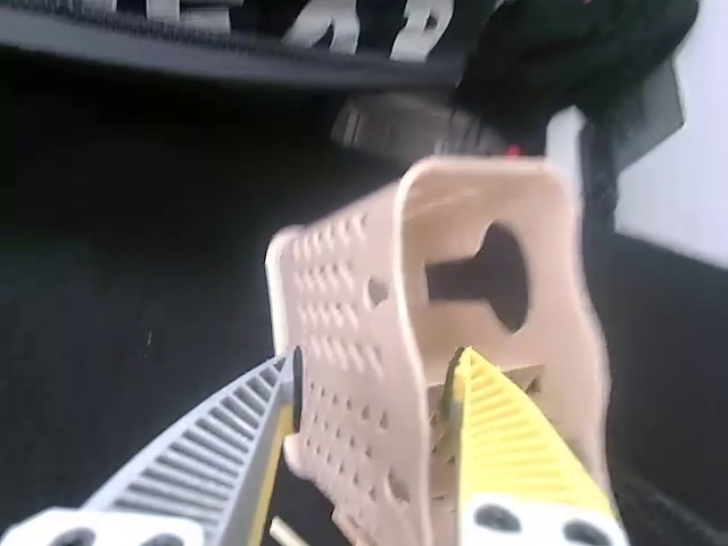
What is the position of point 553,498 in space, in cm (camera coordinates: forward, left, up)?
(7.8, -3.0, -3.5)

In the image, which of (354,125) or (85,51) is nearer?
(85,51)

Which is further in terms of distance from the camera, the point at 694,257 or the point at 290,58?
the point at 694,257

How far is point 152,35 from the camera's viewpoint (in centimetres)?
27.4

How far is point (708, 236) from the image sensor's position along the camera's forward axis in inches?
16.80

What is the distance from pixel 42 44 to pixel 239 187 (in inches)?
5.29

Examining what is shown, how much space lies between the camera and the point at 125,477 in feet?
0.267

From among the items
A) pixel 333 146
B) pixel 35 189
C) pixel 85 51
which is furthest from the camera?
pixel 333 146

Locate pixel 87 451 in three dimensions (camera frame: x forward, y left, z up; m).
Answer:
(0.273, 0.139, -0.097)

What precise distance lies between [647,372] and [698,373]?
45mm

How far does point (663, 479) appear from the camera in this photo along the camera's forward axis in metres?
0.351

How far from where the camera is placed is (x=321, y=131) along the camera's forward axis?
382 millimetres

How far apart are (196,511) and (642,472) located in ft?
1.195

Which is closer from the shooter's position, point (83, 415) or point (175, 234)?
point (83, 415)

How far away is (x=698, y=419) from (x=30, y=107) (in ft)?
1.662

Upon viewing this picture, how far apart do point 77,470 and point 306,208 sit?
0.668 ft

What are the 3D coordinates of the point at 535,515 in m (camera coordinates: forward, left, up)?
(0.073, -0.026, -0.035)

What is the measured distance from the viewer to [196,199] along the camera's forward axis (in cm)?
34.3

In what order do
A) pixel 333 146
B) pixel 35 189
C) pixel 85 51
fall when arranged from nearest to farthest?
pixel 85 51
pixel 35 189
pixel 333 146

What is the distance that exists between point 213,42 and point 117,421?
8.32 inches

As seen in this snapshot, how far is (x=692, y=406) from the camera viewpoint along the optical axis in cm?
37.5

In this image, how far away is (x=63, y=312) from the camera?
0.300m

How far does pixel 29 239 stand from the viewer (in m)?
0.310
